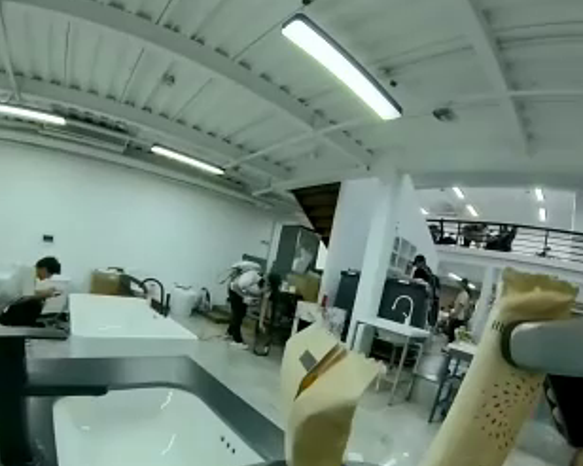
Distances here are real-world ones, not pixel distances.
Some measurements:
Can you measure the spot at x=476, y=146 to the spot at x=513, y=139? Roughly 47.9 cm in a straight line.
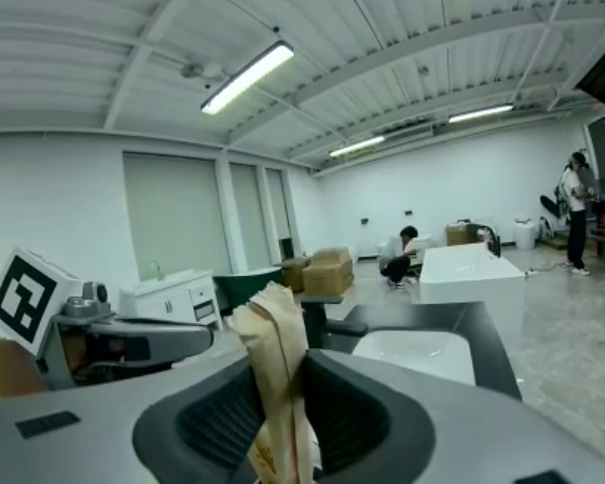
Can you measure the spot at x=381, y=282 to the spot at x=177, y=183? Roughly 389.6 cm in a straight line.
